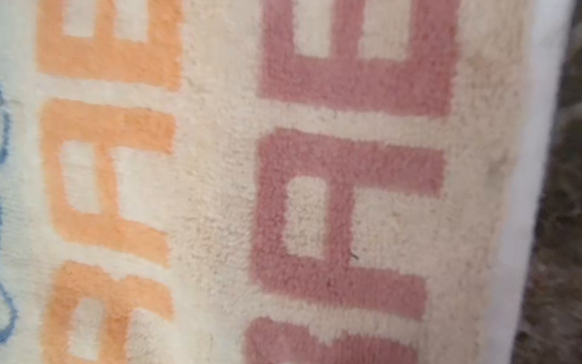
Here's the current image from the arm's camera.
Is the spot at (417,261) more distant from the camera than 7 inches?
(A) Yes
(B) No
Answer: B
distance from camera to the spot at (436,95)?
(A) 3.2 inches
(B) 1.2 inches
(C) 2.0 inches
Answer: A
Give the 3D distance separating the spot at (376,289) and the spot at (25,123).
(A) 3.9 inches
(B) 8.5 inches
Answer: A
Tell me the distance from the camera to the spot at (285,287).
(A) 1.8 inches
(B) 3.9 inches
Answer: B
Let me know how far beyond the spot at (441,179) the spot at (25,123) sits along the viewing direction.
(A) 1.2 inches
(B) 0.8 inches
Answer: A
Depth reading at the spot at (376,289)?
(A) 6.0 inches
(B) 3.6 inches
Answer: B
